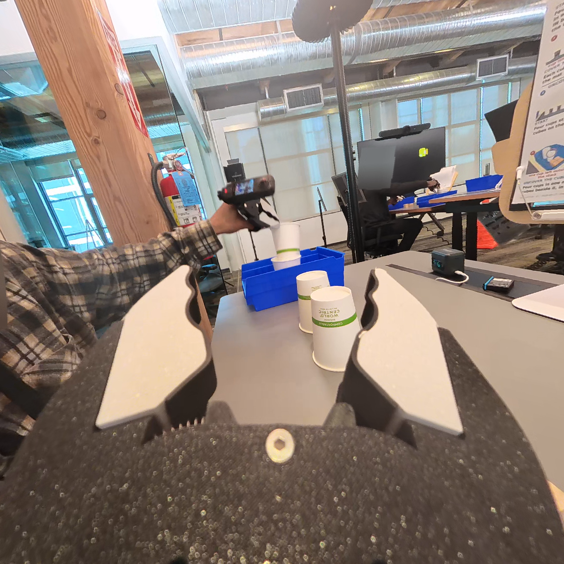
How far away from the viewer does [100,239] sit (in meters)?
4.074

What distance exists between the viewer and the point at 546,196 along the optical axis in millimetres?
376

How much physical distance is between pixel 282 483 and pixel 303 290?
42.5 cm

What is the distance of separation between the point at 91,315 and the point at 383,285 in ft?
1.879

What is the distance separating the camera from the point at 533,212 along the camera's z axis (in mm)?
397

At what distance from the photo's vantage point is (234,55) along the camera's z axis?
271.4 cm

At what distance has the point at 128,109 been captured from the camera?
71.7 centimetres

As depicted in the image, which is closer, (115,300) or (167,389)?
(167,389)

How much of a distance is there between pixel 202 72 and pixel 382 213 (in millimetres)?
2637

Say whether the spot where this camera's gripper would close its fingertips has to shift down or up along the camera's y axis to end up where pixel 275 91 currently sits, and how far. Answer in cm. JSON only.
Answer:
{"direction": "up", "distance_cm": 342.3}

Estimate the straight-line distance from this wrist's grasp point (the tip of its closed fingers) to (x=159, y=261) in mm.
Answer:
513

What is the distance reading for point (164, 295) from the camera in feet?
0.321

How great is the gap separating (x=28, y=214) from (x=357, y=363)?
5274 mm

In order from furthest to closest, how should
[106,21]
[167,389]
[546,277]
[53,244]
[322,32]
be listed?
[53,244] → [322,32] → [106,21] → [546,277] → [167,389]

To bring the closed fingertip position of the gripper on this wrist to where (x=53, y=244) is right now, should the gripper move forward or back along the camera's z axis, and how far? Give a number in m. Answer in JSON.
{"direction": "forward", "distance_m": 3.706}

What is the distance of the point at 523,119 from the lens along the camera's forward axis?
398 mm

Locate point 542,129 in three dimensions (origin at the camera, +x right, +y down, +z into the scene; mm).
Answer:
(413, -241, 375)

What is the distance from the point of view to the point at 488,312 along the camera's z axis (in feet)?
1.392

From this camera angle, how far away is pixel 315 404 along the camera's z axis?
0.307 meters

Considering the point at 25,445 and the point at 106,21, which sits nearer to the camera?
the point at 25,445

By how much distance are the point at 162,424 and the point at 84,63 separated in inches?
39.73

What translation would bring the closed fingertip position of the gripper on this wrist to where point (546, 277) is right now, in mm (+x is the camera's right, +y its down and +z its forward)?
(567, 0, 364)

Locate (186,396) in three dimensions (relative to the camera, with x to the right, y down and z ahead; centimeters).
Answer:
(-2.6, 3.1, 6.5)

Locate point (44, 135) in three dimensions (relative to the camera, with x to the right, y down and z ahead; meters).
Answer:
(-3.390, -2.088, 3.374)

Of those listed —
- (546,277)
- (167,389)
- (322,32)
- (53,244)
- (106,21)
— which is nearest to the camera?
(167,389)

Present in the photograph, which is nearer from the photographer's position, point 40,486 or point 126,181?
point 40,486

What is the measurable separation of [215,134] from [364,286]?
5.172 metres
